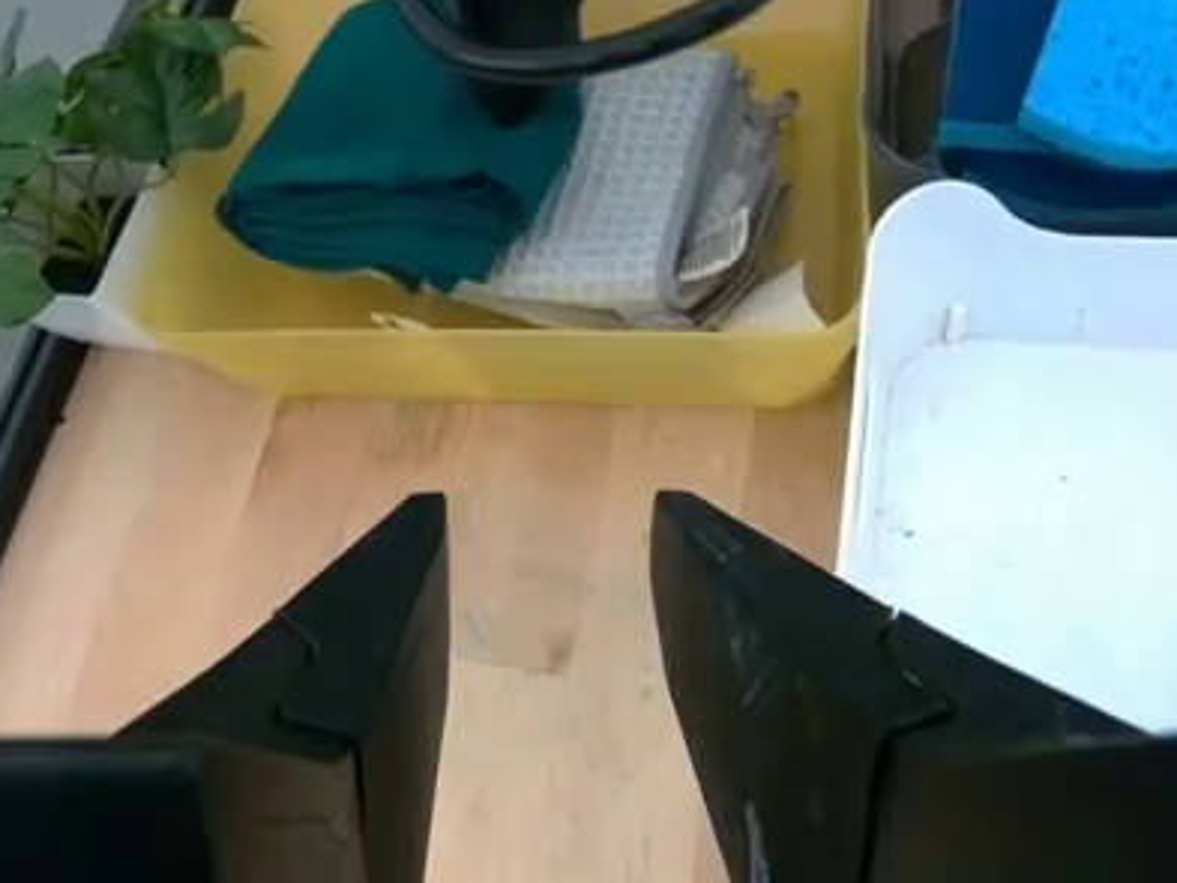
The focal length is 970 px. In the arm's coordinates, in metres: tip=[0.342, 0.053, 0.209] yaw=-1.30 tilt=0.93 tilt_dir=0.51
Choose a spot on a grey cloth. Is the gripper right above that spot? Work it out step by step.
Grey cloth: pixel (639, 184)
Going straight down, the gripper lands at: (717, 777)
Gap right in the picture ≈ 0.005 m, ignoring height (the point only appears left of the landing spot because of the viewpoint)
Gap up in the picture ≈ 0.175 m
Picture right, in the arm's axes = (cos(yaw), sin(yaw)) = (cos(-1.30), sin(-1.30)) = (0.267, -0.964)
Picture up, in the arm's axes = (-sin(yaw), cos(yaw)) = (0.964, 0.267)
Move = gap right × picture right + gap up × picture up = 0.005 × (0.267, -0.964) + 0.175 × (0.964, 0.267) = (0.170, 0.042) m
Goal = tip + move = (0.342, 0.053) + (0.170, 0.042) = (0.512, 0.095) m
Distance to move = √(0.170² + 0.042²) = 0.175 m
Lined up (within 0.02 m)? 0.175 ≥ 0.02, so no
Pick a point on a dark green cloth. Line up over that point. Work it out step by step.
Dark green cloth: pixel (381, 160)
Going straight down, the gripper lands at: (717, 777)
Gap right in the picture ≈ -0.077 m
Gap up in the picture ≈ 0.187 m
Picture right, in the arm's axes = (cos(yaw), sin(yaw)) = (cos(-1.30), sin(-1.30)) = (0.267, -0.964)
Picture up, in the arm's axes = (-sin(yaw), cos(yaw)) = (0.964, 0.267)
Move = gap right × picture right + gap up × picture up = -0.077 × (0.267, -0.964) + 0.187 × (0.964, 0.267) = (0.160, 0.124) m
Goal = tip + move = (0.342, 0.053) + (0.160, 0.124) = (0.502, 0.177) m
Distance to move = √(0.160² + 0.124²) = 0.202 m
Lined up already (within 0.02 m)? 0.202 ≥ 0.02, so no
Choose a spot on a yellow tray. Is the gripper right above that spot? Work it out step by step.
Yellow tray: pixel (381, 342)
Going straight down, the gripper lands at: (717, 777)
Gap right in the picture ≈ -0.086 m
Gap up in the picture ≈ 0.132 m
Picture right, in the arm's axes = (cos(yaw), sin(yaw)) = (cos(-1.30), sin(-1.30)) = (0.267, -0.964)
Picture up, in the arm's axes = (-sin(yaw), cos(yaw)) = (0.964, 0.267)
Move = gap right × picture right + gap up × picture up = -0.086 × (0.267, -0.964) + 0.132 × (0.964, 0.267) = (0.104, 0.118) m
Goal = tip + move = (0.342, 0.053) + (0.104, 0.118) = (0.446, 0.171) m
Distance to move = √(0.104² + 0.118²) = 0.157 m
Lined up (within 0.02 m)? 0.157 ≥ 0.02, so no
